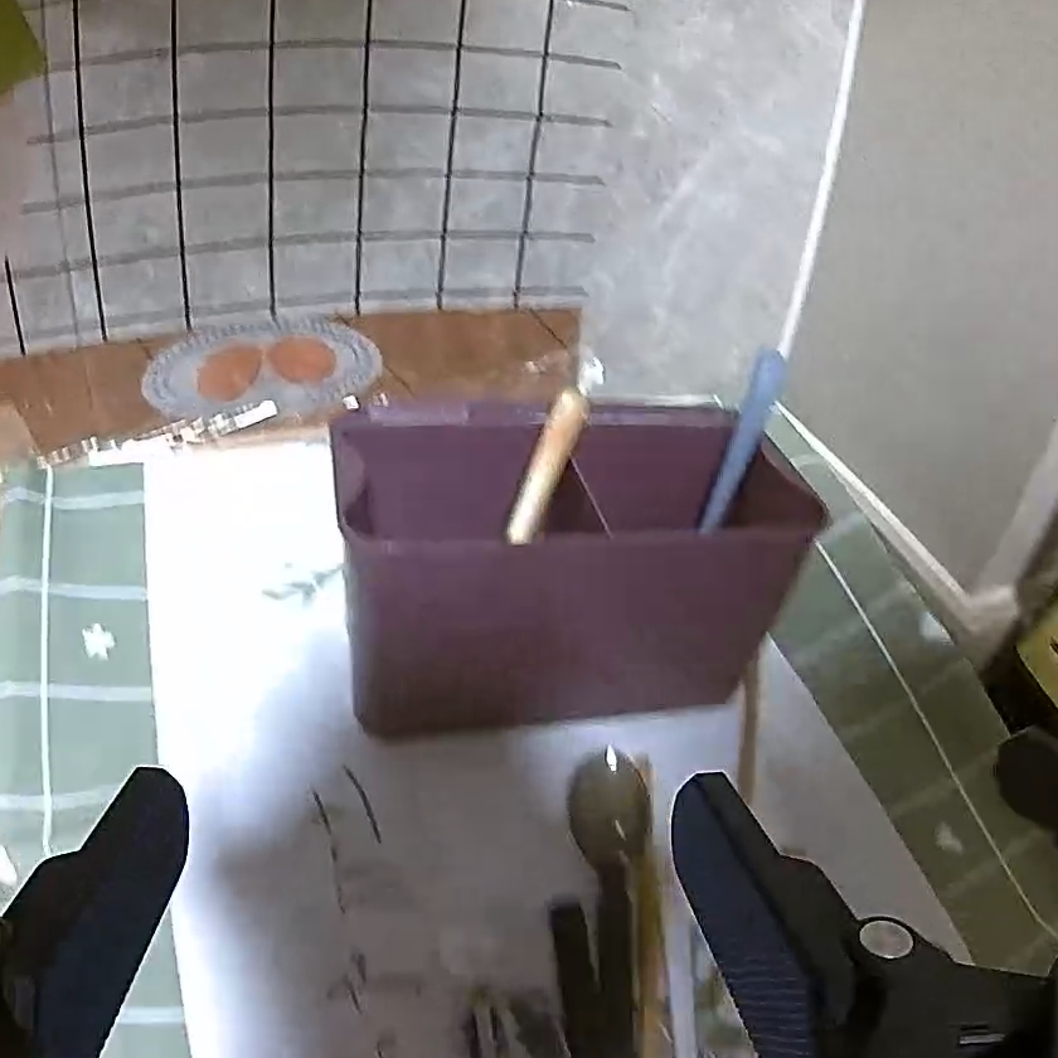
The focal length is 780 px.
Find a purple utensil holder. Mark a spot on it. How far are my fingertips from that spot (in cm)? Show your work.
Where the fingertips would meet: at (425, 770), depth ≈ 13.1 cm
Purple utensil holder: at (615, 611), depth ≈ 28.1 cm
Ahead = object depth - fingertip depth = 28.1 - 13.1 = 15.0 cm
Right of the fingertips ≈ 7.0 cm
Down from the fingertips ≈ -1.9 cm
Total distance = √(ahead² + right² + down²) = √(15.0² + 7.0² + (-1.9)²) = 16.7 cm
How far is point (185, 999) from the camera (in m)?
0.223
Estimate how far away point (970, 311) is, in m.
0.291
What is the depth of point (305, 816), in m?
0.283
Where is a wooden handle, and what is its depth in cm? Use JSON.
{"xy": [566, 418], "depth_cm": 30.5}
